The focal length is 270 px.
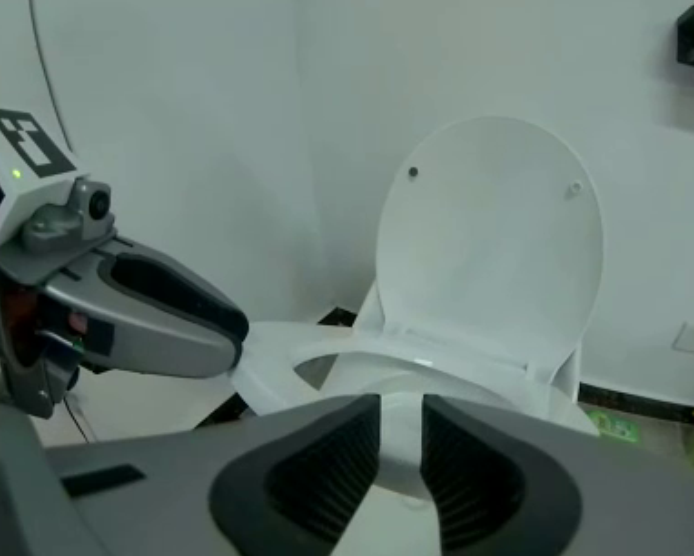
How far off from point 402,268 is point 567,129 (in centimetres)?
48.2

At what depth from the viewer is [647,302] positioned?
439 mm

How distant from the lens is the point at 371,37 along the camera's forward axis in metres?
0.599

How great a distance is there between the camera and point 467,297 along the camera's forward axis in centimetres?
43.3

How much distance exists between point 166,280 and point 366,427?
0.538ft

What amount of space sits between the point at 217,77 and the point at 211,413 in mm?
974

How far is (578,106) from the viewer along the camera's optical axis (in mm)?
383

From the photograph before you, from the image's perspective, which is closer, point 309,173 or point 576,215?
point 576,215

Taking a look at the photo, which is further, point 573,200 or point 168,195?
point 168,195

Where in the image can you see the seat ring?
(282,351)

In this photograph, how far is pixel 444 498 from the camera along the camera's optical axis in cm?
8.5

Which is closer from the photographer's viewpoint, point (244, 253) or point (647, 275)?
point (647, 275)

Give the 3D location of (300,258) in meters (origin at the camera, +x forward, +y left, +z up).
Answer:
(1.039, 0.174, 0.071)

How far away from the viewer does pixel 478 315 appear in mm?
427

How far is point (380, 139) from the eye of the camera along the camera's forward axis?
73.9 cm

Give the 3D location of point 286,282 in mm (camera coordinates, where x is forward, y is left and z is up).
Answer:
(1009, 221, -17)

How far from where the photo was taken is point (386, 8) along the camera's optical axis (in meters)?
0.532
